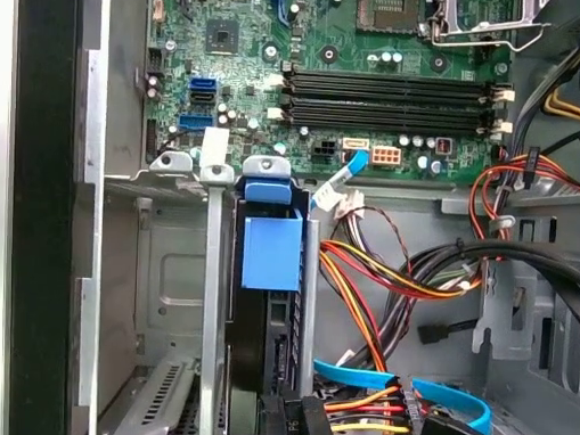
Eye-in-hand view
Figure out whether the disk seen at column 274, row 252 or the spot at pixel column 532, row 7 is nearer the camera. Answer: the disk seen at column 274, row 252
Figure out whether the spot at pixel column 252, row 370 or the spot at pixel column 496, row 153 is nearer the camera. Answer: the spot at pixel column 252, row 370
Figure out whether the spot at pixel column 552, row 213 or the spot at pixel column 160, row 279 is nearer the camera. Answer: the spot at pixel column 552, row 213
Figure out whether the spot at pixel column 395, row 196 or the spot at pixel column 16, row 425 is nearer the camera. Answer: the spot at pixel column 16, row 425
What's the straight distance from the spot at pixel column 532, row 7 over to the disk seen at column 274, row 252 in centimeters? Write numbers in words. Answer: twenty-five centimetres
